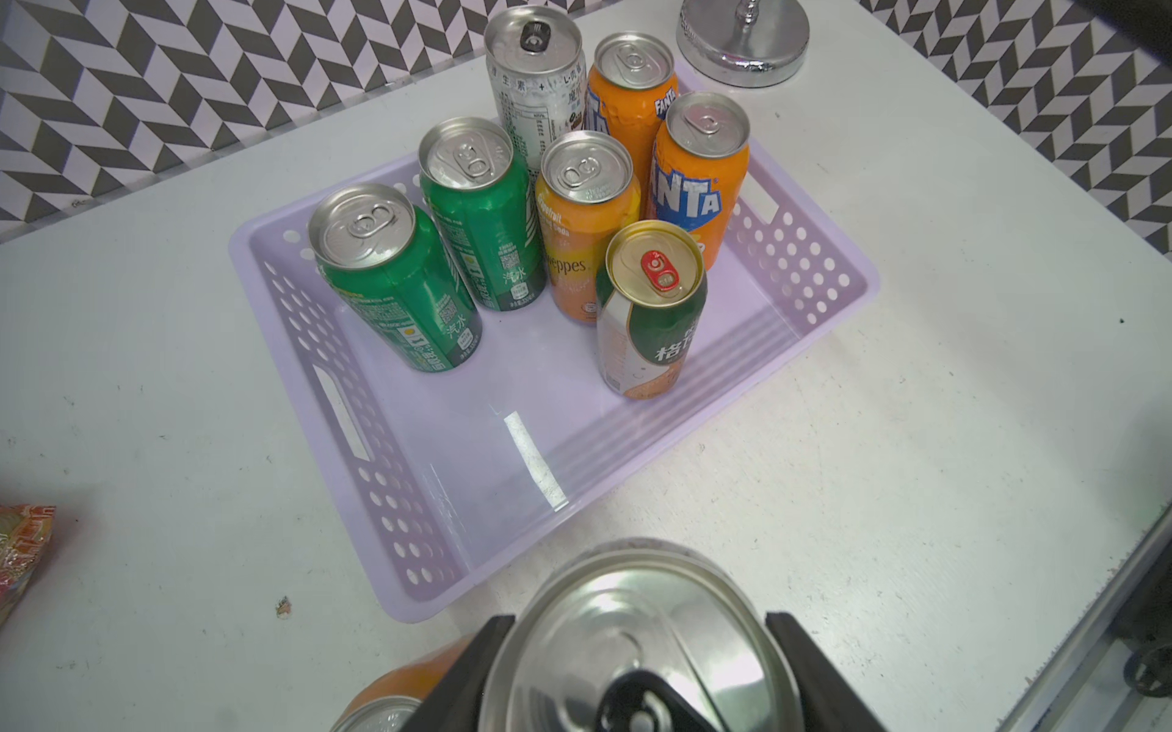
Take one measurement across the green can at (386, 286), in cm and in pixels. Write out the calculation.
Real size ≈ 6.3 cm
Edge pixels: (358, 314), (439, 238)
Size in pixels = √((439 − 358)² + (314 − 238)²) = 111 px
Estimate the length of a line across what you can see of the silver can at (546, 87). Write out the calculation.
Real size ≈ 5.5 cm
Edge pixels: (494, 97), (587, 81)
Size in pixels = √((587 − 494)² + (97 − 81)²) = 94 px
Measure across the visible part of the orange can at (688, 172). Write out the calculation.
Real size ≈ 6.1 cm
Edge pixels: (652, 159), (738, 190)
Size in pixels = √((738 − 652)² + (190 − 159)²) = 91 px
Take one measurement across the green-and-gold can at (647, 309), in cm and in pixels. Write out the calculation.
Real size ≈ 5.9 cm
Edge pixels: (599, 310), (702, 308)
Size in pixels = √((702 − 599)² + (310 − 308)²) = 103 px
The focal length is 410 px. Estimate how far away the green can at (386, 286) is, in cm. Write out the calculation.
Distance = focal length × real size ÷ size in pixels = 410 × 6.3 ÷ 111 = 23.3 cm
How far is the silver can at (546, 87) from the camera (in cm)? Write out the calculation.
Distance = focal length × real size ÷ size in pixels = 410 × 5.5 ÷ 94 = 24.0 cm
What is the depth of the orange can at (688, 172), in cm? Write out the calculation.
Distance = focal length × real size ÷ size in pixels = 410 × 6.1 ÷ 91 = 27.5 cm
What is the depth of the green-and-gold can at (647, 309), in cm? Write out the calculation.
Distance = focal length × real size ÷ size in pixels = 410 × 5.9 ÷ 103 = 23.5 cm
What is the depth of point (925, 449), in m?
0.325
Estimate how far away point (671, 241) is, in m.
0.238
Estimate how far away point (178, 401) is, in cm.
30.4
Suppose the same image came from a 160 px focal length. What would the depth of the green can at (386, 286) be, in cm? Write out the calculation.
Distance = focal length × real size ÷ size in pixels = 160 × 6.3 ÷ 111 = 9.1 cm
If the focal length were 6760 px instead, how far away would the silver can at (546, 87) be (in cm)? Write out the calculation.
Distance = focal length × real size ÷ size in pixels = 6760 × 5.5 ÷ 94 = 395.5 cm
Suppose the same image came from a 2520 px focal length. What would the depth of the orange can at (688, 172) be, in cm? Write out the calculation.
Distance = focal length × real size ÷ size in pixels = 2520 × 6.1 ÷ 91 = 168.9 cm
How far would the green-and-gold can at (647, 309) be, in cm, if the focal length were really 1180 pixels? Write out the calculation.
Distance = focal length × real size ÷ size in pixels = 1180 × 5.9 ÷ 103 = 67.6 cm
